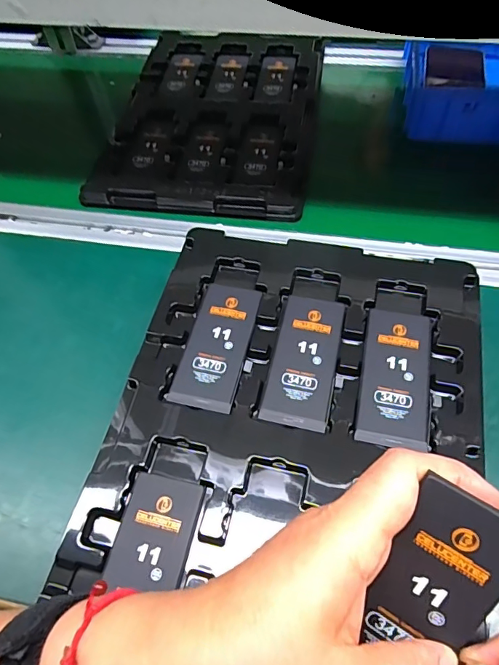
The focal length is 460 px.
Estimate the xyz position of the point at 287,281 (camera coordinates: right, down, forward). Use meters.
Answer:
(0.029, -0.038, 0.344)

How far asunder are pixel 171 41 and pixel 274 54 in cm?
14.4

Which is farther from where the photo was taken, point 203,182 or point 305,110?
point 305,110

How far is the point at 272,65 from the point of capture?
22.55 inches

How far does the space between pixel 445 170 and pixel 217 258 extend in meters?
0.358

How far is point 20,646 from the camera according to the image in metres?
0.166

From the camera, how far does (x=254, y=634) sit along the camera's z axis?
0.146 m

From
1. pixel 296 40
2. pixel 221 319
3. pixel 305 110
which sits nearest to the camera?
pixel 221 319

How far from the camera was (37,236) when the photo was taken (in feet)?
1.529

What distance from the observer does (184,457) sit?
27.9cm

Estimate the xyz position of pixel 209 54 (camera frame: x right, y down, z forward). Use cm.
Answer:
(-5.1, -36.1, 59.3)

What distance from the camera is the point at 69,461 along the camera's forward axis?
0.329m

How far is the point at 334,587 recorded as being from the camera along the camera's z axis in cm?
15.1

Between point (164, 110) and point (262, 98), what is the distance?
0.117 m

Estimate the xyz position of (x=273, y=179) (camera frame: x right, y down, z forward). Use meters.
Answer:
(0.025, -0.156, 0.465)

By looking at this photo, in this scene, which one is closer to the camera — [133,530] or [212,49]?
[133,530]

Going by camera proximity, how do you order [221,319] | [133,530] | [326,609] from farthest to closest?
[221,319], [133,530], [326,609]

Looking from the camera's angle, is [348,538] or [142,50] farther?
[142,50]

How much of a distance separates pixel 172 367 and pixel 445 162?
44.0 centimetres

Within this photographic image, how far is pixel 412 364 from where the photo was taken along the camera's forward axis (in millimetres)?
305

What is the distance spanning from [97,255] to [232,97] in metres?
0.263

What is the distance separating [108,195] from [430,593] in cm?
43.2

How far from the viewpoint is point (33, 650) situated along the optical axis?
0.168m
